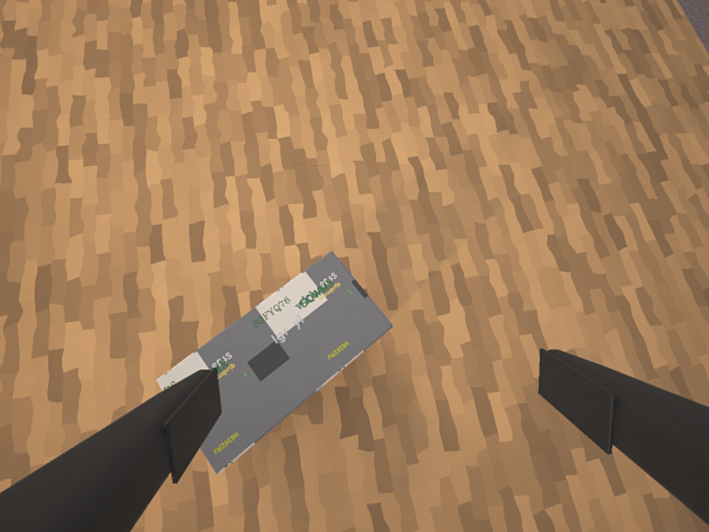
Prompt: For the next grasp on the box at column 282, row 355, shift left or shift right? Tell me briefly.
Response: Left, I think.

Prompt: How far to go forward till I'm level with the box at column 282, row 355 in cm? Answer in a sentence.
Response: I'd say 4.3 cm.

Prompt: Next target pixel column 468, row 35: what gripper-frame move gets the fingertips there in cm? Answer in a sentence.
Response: It needs 10.9 cm right, 22.9 cm up and 23.3 cm forward.

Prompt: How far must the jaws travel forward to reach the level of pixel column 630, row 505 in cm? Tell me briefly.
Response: 8.1 cm.

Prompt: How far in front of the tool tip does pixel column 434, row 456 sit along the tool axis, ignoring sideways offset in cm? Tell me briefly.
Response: 9.0 cm forward.

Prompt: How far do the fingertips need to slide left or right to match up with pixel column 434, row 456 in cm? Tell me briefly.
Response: Should be 4.7 cm right.

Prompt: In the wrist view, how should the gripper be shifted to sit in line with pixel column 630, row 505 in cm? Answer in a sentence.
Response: It needs 17.5 cm right and 13.3 cm down.

